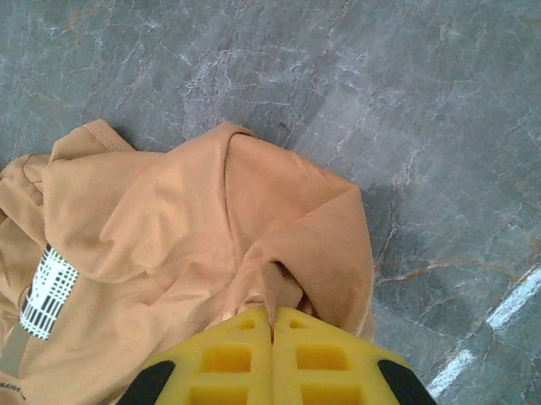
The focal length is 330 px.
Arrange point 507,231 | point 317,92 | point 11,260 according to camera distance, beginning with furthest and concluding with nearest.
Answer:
point 11,260, point 317,92, point 507,231

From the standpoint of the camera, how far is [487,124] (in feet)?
0.583

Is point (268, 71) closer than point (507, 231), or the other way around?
point (507, 231)

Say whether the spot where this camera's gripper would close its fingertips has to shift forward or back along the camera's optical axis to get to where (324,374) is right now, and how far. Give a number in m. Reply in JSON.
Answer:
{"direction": "back", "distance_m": 0.034}

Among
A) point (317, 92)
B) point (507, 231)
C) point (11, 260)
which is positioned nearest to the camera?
point (507, 231)

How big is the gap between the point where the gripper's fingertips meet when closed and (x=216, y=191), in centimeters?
10.9

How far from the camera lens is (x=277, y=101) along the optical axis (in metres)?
0.215

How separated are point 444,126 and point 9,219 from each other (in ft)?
1.074

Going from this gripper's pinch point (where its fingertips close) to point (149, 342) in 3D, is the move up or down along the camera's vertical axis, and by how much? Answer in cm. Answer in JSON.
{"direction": "down", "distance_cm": 5.8}

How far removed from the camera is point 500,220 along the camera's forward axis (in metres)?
0.176

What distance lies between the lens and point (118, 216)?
21.5 centimetres

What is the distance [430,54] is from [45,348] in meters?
0.320

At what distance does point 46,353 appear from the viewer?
23.5 cm

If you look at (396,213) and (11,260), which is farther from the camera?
(11,260)

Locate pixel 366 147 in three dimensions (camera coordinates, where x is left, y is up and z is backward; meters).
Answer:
(-0.055, 0.031, -0.197)

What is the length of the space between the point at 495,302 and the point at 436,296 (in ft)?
0.096

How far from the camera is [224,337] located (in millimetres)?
73

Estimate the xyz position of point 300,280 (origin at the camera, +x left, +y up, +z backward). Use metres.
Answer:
(-0.009, -0.026, -0.107)

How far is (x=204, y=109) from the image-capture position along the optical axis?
0.231 m

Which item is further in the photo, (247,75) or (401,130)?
(247,75)

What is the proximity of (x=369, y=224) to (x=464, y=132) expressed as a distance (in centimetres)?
7.2

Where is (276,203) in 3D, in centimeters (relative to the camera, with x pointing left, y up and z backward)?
(-0.2, -0.2, -18.1)

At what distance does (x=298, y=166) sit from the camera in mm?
174

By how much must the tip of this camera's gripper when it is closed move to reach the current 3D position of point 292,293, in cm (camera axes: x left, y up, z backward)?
(-0.5, 0.5, -1.4)

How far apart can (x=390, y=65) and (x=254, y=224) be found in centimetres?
12.2

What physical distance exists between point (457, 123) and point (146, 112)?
8.22 inches

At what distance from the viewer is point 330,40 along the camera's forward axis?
0.204 metres
